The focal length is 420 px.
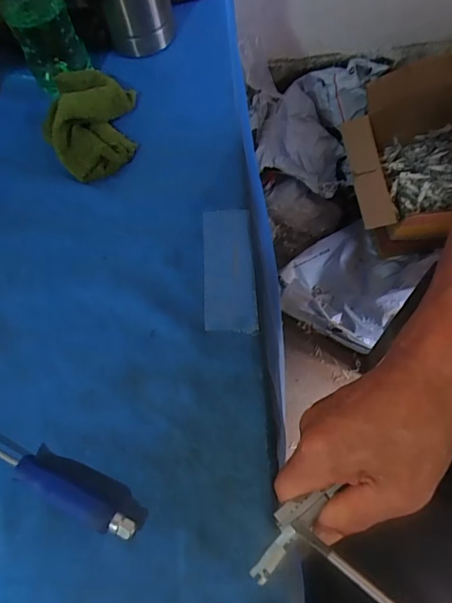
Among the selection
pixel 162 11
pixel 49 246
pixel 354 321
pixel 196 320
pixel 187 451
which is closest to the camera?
pixel 187 451

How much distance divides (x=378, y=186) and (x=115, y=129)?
687mm

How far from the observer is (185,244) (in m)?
0.366

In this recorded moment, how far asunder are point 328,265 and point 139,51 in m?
0.681

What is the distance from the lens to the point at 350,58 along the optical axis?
91.5 cm

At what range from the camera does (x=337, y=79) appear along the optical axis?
3.028 ft

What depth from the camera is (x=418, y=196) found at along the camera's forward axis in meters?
0.962

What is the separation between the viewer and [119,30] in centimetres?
45.0

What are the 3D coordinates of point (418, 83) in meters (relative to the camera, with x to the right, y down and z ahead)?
(0.405, -0.458, 0.891)

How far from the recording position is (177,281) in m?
0.347

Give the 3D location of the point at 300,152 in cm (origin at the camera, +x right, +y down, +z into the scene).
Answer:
(17.0, -34.0, 96.5)

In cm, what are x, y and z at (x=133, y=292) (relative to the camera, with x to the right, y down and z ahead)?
(-7.7, -0.7, 34.9)

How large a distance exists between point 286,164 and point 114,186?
664mm

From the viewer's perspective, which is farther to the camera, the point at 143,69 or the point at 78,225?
the point at 143,69

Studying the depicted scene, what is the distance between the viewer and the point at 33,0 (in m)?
0.392

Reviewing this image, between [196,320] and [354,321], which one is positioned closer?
[196,320]

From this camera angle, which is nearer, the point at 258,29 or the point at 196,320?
the point at 196,320

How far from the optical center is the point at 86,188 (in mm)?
391

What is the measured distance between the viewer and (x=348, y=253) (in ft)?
3.360

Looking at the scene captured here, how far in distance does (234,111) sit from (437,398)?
34.6cm

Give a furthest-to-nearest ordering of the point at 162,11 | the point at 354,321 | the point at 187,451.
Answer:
the point at 354,321
the point at 162,11
the point at 187,451

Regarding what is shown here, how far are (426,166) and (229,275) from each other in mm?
826

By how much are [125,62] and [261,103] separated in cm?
52.0
